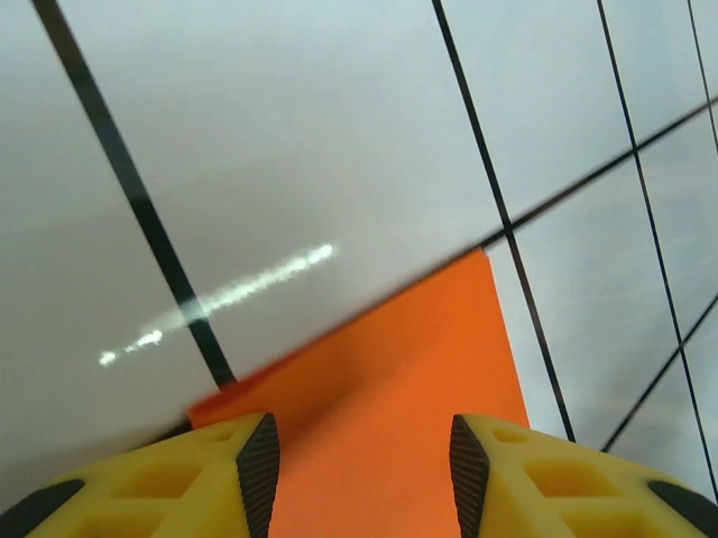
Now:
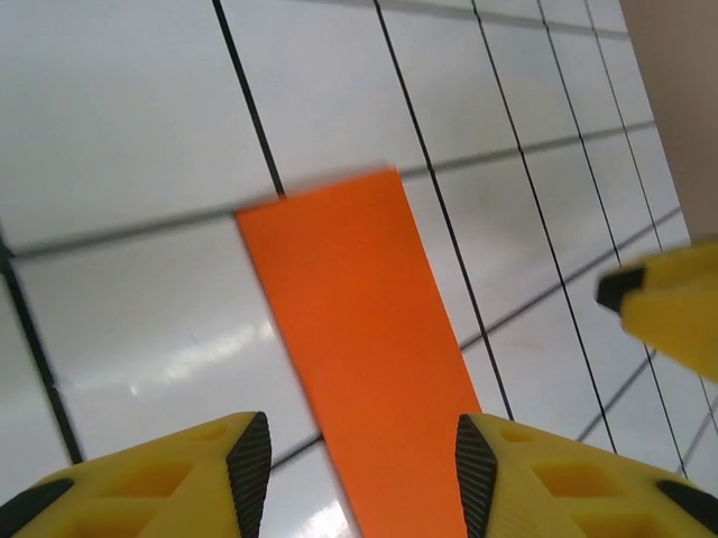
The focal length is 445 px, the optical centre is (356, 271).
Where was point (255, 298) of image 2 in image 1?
out of view
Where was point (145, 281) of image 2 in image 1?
out of view
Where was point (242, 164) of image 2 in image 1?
[132, 356]
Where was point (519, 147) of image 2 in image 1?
[633, 144]
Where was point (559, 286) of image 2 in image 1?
[676, 352]
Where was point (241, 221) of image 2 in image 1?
hidden
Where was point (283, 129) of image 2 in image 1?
[223, 242]
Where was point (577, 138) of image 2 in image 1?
[704, 105]
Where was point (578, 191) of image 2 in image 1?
[702, 191]
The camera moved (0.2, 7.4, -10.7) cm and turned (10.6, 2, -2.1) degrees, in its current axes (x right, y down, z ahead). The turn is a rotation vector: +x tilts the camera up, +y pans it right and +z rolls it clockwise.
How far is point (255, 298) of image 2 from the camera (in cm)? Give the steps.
In image 1: out of view, so can't triangulate
Depth ≈ 17.7 cm
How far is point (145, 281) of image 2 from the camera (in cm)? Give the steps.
In image 1: out of view, so can't triangulate
Depth ≈ 15.4 cm
